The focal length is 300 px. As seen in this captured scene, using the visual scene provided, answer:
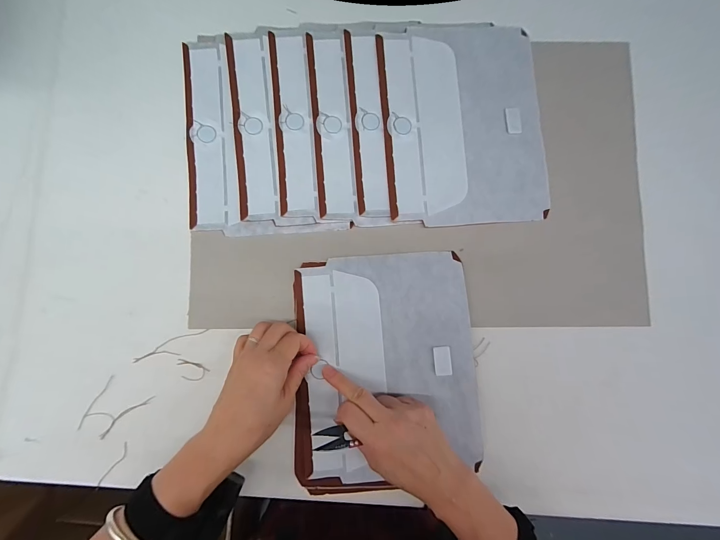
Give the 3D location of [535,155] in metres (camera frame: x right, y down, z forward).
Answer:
(0.222, -0.145, 0.382)

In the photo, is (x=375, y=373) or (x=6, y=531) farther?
(x=6, y=531)

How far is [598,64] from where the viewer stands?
447 millimetres

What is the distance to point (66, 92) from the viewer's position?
375 millimetres

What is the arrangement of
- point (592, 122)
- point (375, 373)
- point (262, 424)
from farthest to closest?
point (592, 122) > point (375, 373) > point (262, 424)

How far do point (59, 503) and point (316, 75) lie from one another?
2.708 feet

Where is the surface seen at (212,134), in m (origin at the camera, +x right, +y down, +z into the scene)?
(-0.183, -0.168, 0.374)

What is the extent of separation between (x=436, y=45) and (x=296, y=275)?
341 millimetres

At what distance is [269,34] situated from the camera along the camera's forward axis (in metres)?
0.381

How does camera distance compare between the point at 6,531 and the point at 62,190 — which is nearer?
the point at 62,190

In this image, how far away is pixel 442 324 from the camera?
1.150ft

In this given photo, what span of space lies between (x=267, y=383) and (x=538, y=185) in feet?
1.272

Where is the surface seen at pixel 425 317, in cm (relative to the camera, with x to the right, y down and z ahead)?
(7.7, 5.6, 35.3)

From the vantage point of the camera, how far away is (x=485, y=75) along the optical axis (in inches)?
15.27

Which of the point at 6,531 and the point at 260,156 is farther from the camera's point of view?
the point at 6,531

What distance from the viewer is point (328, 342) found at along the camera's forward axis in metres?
0.348

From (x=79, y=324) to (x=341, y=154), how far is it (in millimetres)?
374

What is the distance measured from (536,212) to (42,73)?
637 millimetres

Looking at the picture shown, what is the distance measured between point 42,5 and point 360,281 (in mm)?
534

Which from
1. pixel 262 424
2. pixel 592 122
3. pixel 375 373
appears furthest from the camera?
pixel 592 122

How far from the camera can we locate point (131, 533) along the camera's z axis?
232 millimetres

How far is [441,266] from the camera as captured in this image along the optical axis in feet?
1.187

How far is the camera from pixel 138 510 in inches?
9.54
